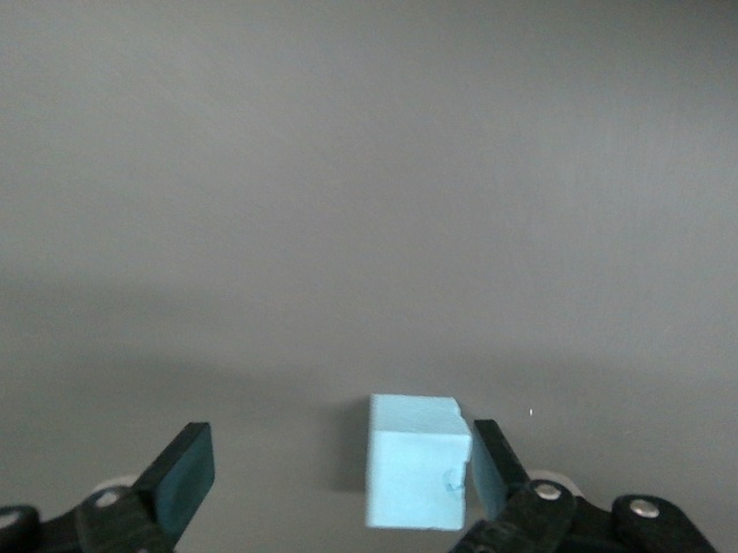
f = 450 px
which one is more distant the spot at pixel (x=57, y=377) or the blue block at (x=418, y=461)
the spot at pixel (x=57, y=377)
Distance of the spot at pixel (x=468, y=119) from the lens? Give it in centimeters.
approximately 29.8 centimeters
What's the depth to the spot at pixel (x=617, y=410)? Give it in centimeters.
approximately 32.1 centimeters
Guess how far the spot at pixel (x=210, y=159) is from the lens. Give it in centimeters.
approximately 30.2 centimeters
